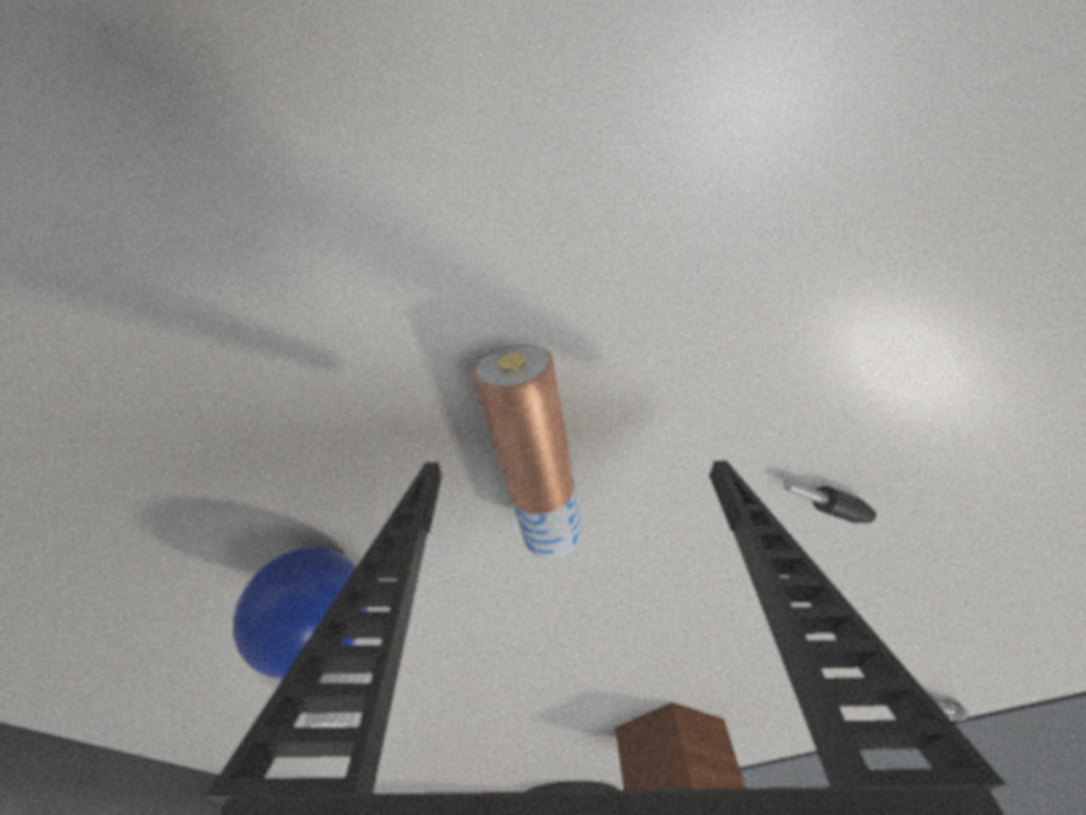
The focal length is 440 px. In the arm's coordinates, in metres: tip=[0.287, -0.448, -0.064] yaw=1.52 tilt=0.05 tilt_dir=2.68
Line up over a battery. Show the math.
Battery: pixel (531, 445)
Spot straight below the gripper: (567, 404)
Gap right in the image ≈ -0.011 m
Gap up in the image ≈ 0.002 m
Image right, in the arm's axes = (cos(yaw), sin(yaw)) = (cos(1.52), sin(1.52)) = (0.051, 0.999)
Image up, in the arm's axes = (-sin(yaw), cos(yaw)) = (-0.999, 0.051)
Move = gap right · image right + gap up · image up = -0.011 · (0.051, 0.999) + 0.002 · (-0.999, 0.051) = (-0.003, -0.011) m
Goal = tip + move = (0.287, -0.448) + (-0.003, -0.011) = (0.284, -0.459) m
Distance to move = √((-0.003)² + (-0.011)²) = 0.011 m
Lined up to begin with (within 0.02 m)? 0.011 < 0.02, so yes
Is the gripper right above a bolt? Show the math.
Bolt: pixel (952, 707)
Spot straight below the gripper: (567, 404)
Gap right in the image ≈ 0.249 m
Gap up in the image ≈ -0.237 m
Image right, in the arm's axes = (cos(yaw), sin(yaw)) = (cos(1.52), sin(1.52)) = (0.051, 0.999)
Image up, in the arm's axes = (-sin(yaw), cos(yaw)) = (-0.999, 0.051)
Move = gap right · image right + gap up · image up = 0.249 · (0.051, 0.999) + (-0.237) · (-0.999, 0.051) = (0.249, 0.237) m
Goal = tip + move = (0.287, -0.448) + (0.249, 0.237) = (0.536, -0.211) m
Distance to move = √(0.249² + 0.237²) = 0.344 m
Lined up (within 0.02 m)? 0.344 ≥ 0.02, so no
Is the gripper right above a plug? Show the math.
Plug: pixel (835, 503)
Spot straight below the gripper: (567, 404)
Gap right in the image ≈ 0.093 m
Gap up in the image ≈ -0.037 m
Image right, in the arm's axes = (cos(yaw), sin(yaw)) = (cos(1.52), sin(1.52)) = (0.051, 0.999)
Image up, in the arm's axes = (-sin(yaw), cos(yaw)) = (-0.999, 0.051)
Move = gap right · image right + gap up · image up = 0.093 · (0.051, 0.999) + (-0.037) · (-0.999, 0.051) = (0.042, 0.091) m
Goal = tip + move = (0.287, -0.448) + (0.042, 0.091) = (0.329, -0.357) m
Distance to move = √(0.042² + 0.091²) = 0.100 m
Lined up (within 0.02 m)? 0.100 ≥ 0.02, so no
